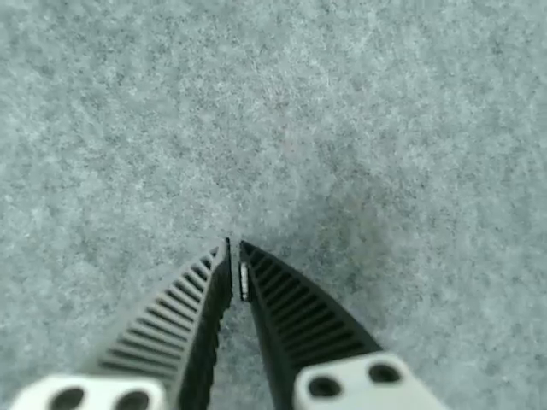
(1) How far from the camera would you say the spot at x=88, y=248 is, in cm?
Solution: The camera is 13.4 cm from the spot at x=88, y=248.
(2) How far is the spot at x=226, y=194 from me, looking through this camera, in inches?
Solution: I'd estimate 5.7 in.
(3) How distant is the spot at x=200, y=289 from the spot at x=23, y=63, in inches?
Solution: That's roughly 3.9 in.
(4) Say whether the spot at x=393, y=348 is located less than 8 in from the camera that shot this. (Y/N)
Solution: Y
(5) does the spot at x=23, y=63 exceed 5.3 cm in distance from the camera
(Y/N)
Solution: Y
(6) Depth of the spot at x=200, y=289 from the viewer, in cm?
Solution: Roughly 10.6 cm.
